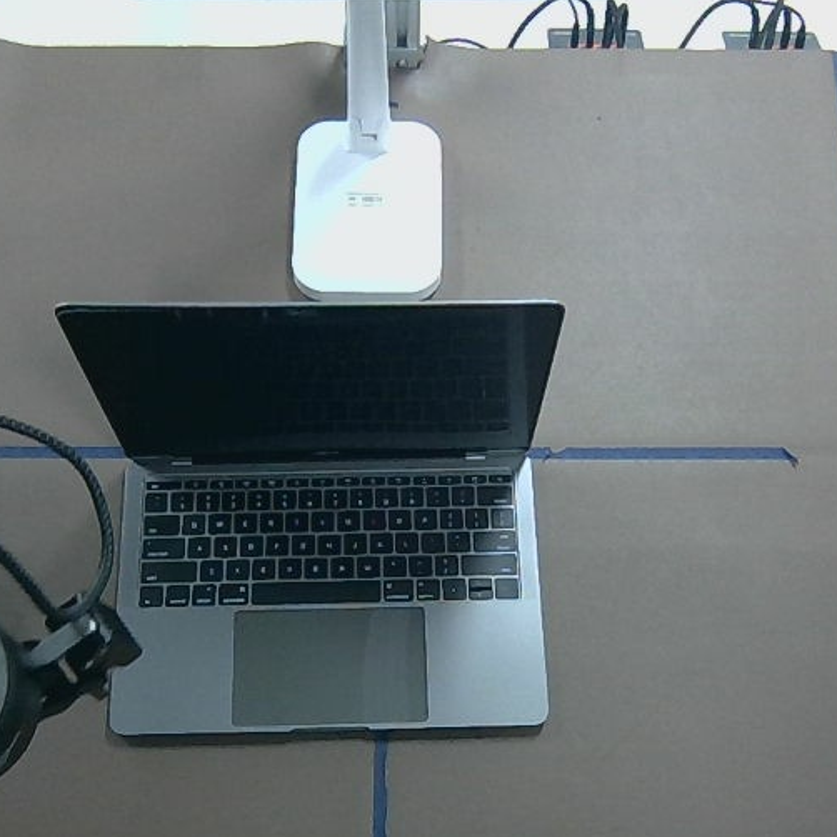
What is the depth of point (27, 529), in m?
0.873
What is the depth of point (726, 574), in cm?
86.3
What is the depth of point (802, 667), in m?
0.841
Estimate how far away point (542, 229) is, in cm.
97.5
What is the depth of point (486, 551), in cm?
85.8
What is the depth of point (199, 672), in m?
0.826
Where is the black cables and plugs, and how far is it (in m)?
(774, 27), 1.136 m
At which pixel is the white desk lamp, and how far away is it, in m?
(367, 187), 0.960 m
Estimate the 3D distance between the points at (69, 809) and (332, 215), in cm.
50.8
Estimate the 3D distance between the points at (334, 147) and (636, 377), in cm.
31.9
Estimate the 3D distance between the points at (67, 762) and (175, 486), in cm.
21.9
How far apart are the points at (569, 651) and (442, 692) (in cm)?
10.0
